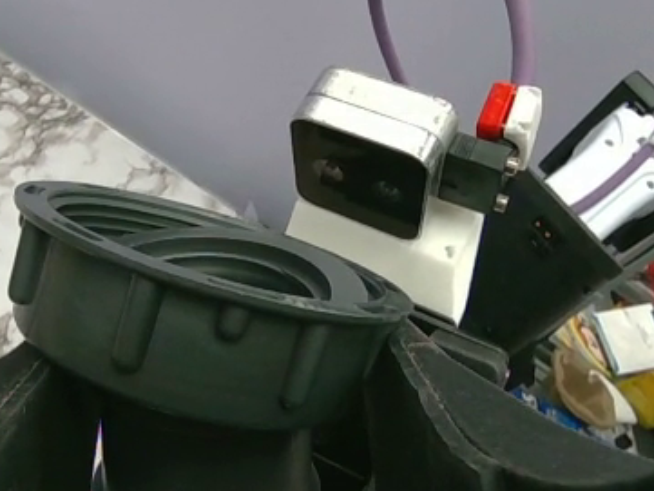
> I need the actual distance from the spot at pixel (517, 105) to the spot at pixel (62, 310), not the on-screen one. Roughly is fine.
147 mm
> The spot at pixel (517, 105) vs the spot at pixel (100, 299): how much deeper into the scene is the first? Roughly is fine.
107 mm
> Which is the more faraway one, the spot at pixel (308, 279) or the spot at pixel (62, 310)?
the spot at pixel (308, 279)
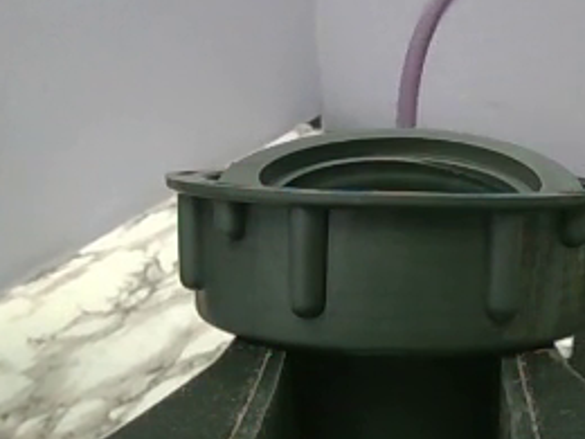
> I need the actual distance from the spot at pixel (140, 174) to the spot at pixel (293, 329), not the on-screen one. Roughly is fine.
882 mm
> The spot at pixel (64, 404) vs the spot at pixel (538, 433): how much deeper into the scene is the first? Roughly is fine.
649 mm
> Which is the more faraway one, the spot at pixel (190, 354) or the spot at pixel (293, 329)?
the spot at pixel (190, 354)
